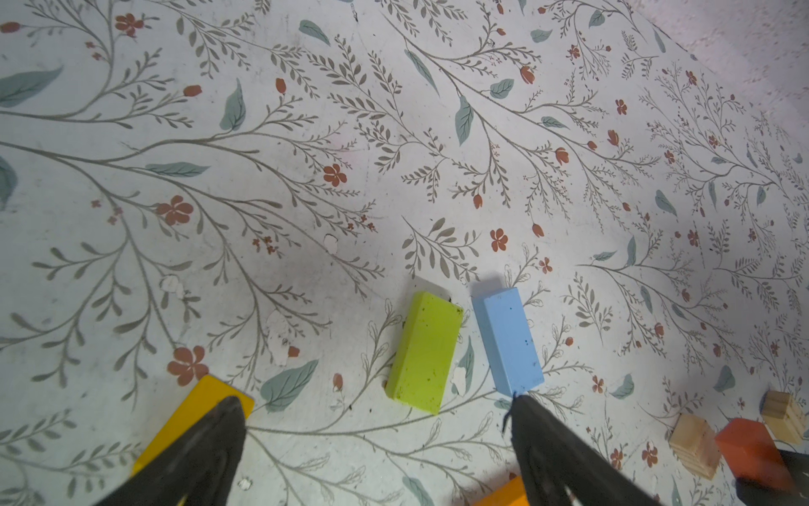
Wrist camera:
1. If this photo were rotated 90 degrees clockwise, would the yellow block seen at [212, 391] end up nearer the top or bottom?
Top
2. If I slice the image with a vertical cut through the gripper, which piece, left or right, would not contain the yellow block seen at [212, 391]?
Right
